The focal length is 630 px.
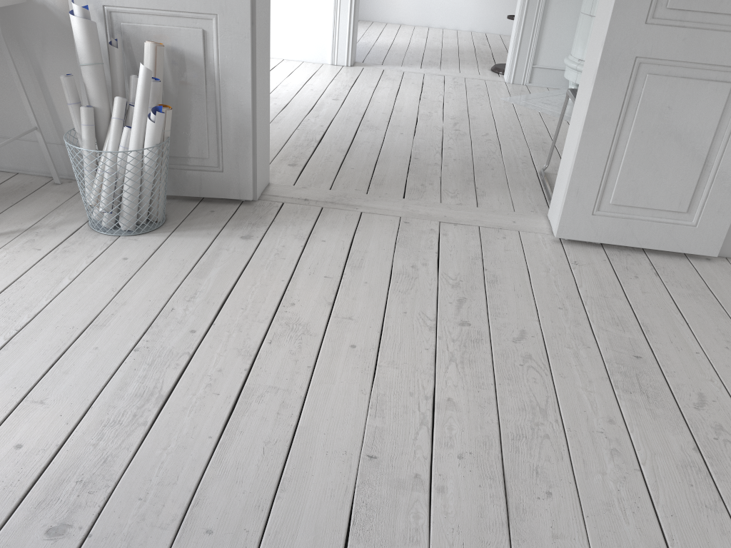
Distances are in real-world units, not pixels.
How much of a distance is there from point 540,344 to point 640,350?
32 centimetres

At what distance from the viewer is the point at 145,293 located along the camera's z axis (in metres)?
2.09

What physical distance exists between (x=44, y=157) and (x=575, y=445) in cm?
250

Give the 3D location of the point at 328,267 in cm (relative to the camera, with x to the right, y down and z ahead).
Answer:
(-14, -1, 233)

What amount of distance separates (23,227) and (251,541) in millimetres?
1710

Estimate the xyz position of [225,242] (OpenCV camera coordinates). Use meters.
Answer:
(-0.54, -0.11, 2.44)

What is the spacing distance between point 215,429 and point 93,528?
0.36m

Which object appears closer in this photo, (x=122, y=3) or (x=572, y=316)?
(x=572, y=316)

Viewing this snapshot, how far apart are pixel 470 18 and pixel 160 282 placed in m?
6.69

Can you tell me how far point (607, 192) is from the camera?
2549 mm

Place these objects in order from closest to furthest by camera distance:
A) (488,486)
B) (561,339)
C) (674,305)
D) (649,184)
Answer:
(488,486), (561,339), (674,305), (649,184)

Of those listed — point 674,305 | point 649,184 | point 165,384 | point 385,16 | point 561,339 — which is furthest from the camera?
point 385,16

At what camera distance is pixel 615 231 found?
262 centimetres

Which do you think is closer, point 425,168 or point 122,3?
point 122,3

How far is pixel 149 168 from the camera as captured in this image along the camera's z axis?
2325 millimetres

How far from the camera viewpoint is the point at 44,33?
8.41 feet

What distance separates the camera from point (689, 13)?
87.0 inches

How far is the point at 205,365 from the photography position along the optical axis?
1787mm

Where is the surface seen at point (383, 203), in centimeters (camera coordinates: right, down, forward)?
(8, -31, 289)

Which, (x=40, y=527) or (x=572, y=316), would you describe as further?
(x=572, y=316)

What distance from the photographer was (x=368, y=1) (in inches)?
306

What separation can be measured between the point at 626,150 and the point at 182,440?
1.93m

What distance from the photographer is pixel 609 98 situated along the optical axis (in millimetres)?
2367
